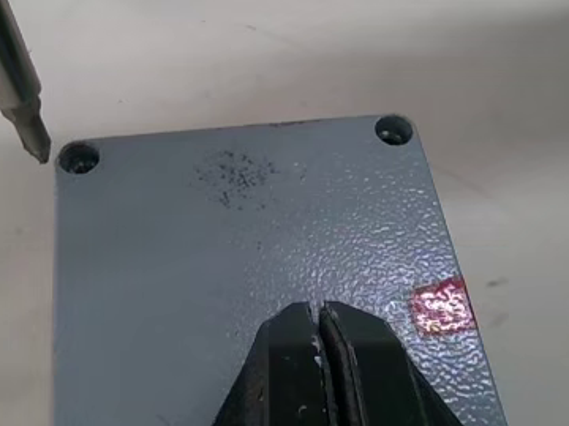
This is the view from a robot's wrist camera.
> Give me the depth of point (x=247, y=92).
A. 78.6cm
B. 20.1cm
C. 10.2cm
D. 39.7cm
B.
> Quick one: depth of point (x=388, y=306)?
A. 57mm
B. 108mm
B.
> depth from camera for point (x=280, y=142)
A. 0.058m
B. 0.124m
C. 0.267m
B.
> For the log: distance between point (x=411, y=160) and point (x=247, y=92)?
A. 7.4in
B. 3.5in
B.
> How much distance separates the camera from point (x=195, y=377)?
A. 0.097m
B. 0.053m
A.
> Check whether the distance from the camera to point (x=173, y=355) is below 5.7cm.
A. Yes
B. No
B.
